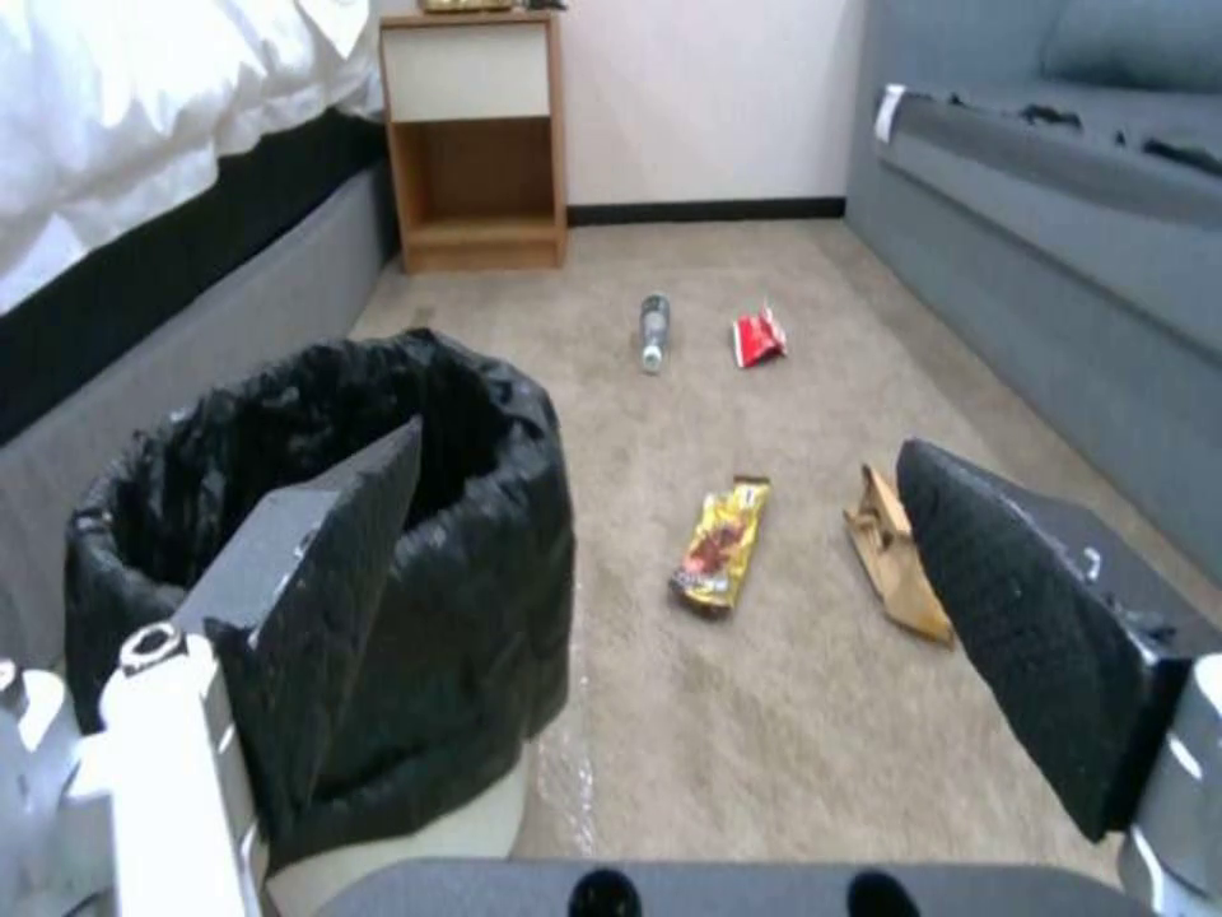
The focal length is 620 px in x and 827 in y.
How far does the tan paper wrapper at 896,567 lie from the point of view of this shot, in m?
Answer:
The camera is 0.671 meters from the tan paper wrapper at 896,567.
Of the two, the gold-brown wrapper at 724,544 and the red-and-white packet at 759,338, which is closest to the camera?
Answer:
That's the gold-brown wrapper.
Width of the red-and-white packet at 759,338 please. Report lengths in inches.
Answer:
About 3.4 inches, judging by the image.
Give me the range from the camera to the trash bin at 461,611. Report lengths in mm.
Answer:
The trash bin at 461,611 sits about 341 millimeters away.
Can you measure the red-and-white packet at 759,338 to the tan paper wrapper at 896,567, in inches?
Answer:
Roughly 21.4 inches.
